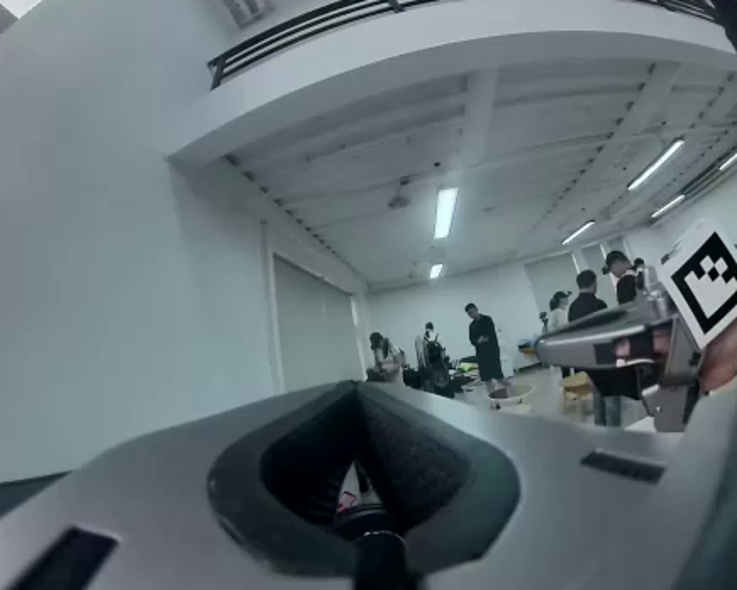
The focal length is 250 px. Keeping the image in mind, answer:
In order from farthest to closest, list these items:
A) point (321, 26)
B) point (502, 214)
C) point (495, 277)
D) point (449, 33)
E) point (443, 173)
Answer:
1. point (495, 277)
2. point (502, 214)
3. point (443, 173)
4. point (321, 26)
5. point (449, 33)

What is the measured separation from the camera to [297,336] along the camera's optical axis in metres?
2.93

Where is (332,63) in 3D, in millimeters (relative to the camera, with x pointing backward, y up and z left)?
(-996, 1201, 172)

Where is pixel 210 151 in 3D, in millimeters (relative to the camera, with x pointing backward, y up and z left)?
(-1268, 878, 993)

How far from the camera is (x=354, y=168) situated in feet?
7.01

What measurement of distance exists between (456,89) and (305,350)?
3.06 meters

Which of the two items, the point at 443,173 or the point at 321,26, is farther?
the point at 443,173

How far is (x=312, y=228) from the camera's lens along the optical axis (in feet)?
10.24

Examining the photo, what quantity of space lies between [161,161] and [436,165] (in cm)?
231.2

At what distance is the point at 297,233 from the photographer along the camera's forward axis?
2828 millimetres

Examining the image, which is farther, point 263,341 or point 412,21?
point 263,341

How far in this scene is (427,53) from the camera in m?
0.92

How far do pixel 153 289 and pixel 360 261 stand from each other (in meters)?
3.72

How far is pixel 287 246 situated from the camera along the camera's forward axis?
288.0 centimetres

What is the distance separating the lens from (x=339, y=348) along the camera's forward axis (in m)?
4.40

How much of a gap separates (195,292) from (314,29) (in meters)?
2.21

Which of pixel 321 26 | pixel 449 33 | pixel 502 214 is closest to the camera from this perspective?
pixel 449 33

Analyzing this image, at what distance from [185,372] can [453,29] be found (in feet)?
7.75

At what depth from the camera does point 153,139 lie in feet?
3.51

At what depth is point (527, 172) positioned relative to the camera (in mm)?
2594

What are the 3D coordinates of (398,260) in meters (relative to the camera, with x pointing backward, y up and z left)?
(-4.942, 0.672, -0.601)

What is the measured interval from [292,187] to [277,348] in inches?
59.47

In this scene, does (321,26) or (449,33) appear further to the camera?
(321,26)
